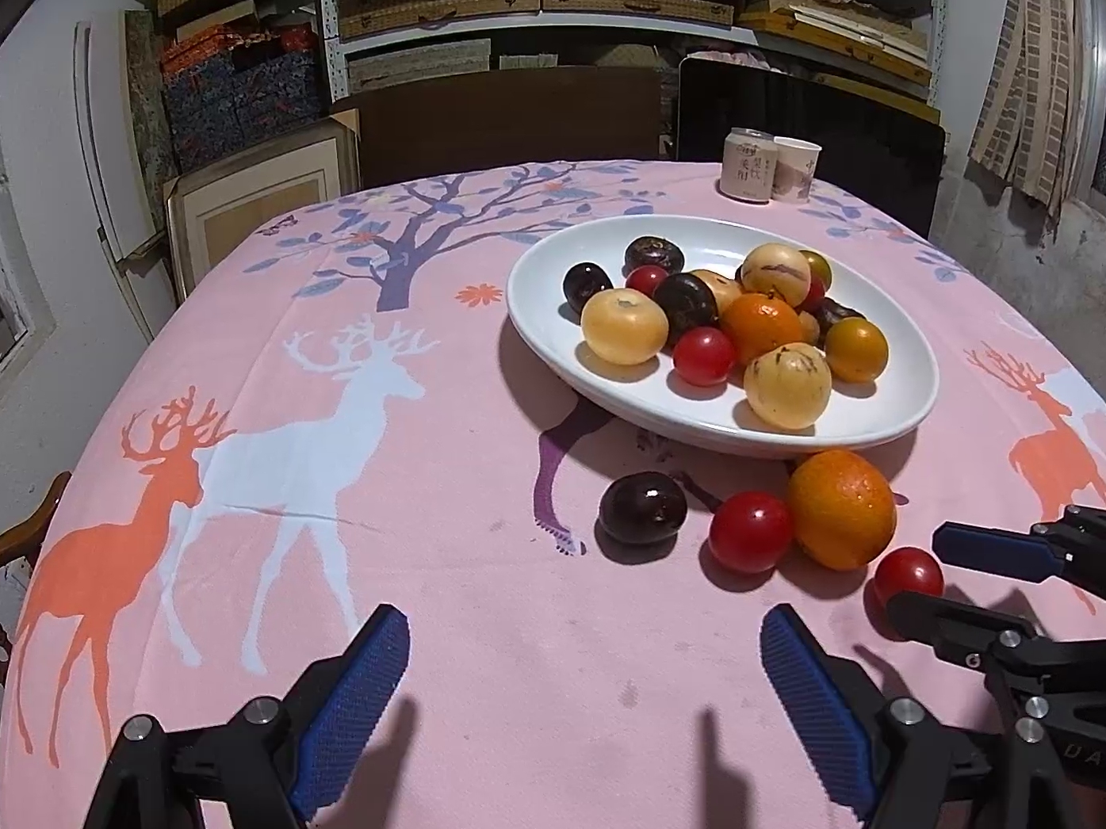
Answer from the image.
Q: Turn this picture through a half turn: is the paper cup then on the left or right of it?
A: left
Q: Plotting raw top-origin pixel (x, y) centers on a standard y-up chart, which point sits nearer the chart's bottom, the red tomato near x=751, y=529 or the paper cup?
A: the paper cup
Q: Zoomed in at the top of this image and scrolling down, which of the paper cup or the dark purple fruit near x=641, y=508 comes into view first?
A: the paper cup
Q: Does the dark purple fruit near x=641, y=508 miss out on being the less distant of it and the paper cup from the lens?
A: no
Q: Which half of the frame is the worse place to drop a tool that must not touch the red tomato near x=751, y=529, right or left?
A: right
